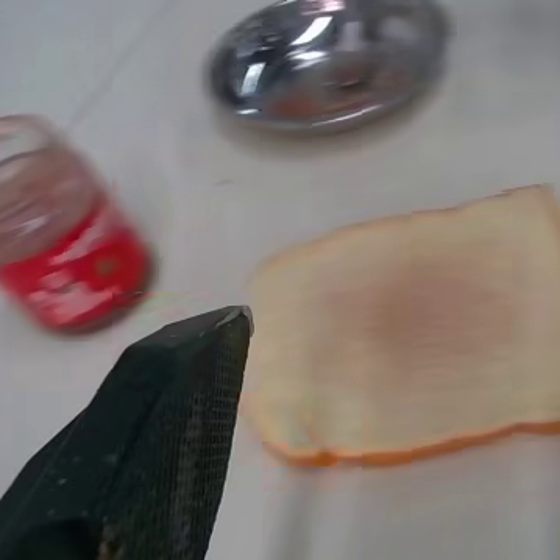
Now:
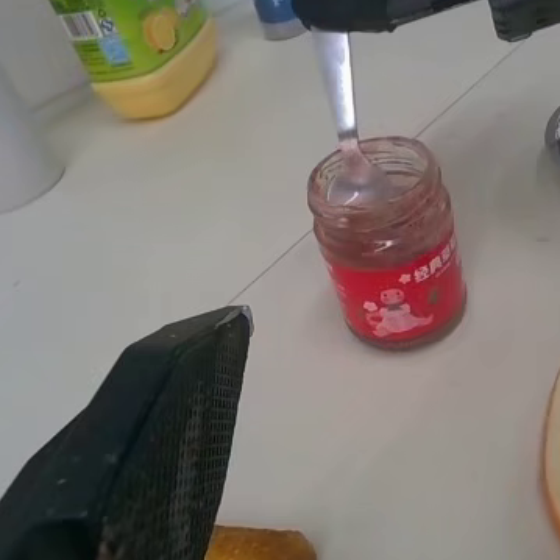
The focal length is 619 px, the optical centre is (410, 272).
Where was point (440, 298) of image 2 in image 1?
[116, 267]
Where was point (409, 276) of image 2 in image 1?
[65, 255]
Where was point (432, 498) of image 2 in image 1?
hidden
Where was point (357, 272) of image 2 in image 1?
[7, 265]
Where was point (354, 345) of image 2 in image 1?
[51, 341]
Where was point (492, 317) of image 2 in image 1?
[184, 270]
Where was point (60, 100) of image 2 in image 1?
out of view
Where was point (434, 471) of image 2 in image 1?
hidden
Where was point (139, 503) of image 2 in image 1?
on the gripper
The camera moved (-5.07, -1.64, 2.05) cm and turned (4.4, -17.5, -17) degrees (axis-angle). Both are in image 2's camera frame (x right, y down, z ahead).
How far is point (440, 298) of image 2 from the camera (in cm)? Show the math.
Match in image 1: (116, 267)
Lens distortion: small
Corrected for the turn = (116, 267) rotated by (-4.4, 17.5, 17) degrees = (328, 261)
Shift in x = 328 − 440 = -112 px
Pixels from centre = 328 − 410 = -82 px
Depth = (focal length × move right − pixels from centre × move ahead) ÷ shift = (619 × (-5.07) − (-82) × 2.05) ÷ (-112) = (-3138.33 − (-168.1)) ÷ (-112) = -2970.23 ÷ (-112) = 26.5 cm
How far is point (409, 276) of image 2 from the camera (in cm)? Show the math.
Match in image 1: (65, 255)
Lens distortion: small
Corrected for the turn = (65, 255) rotated by (-4.4, 17.5, 17) degrees = (292, 238)
Shift in x = 292 − 409 = -117 px
Pixels from centre = 292 − 410 = -118 px
Depth = (focal length × move right − pixels from centre × move ahead) ÷ shift = (619 × (-5.07) − (-118) × 2.05) ÷ (-117) = (-3138.33 − (-241.9)) ÷ (-117) = -2896.43 ÷ (-117) = 24.8 cm
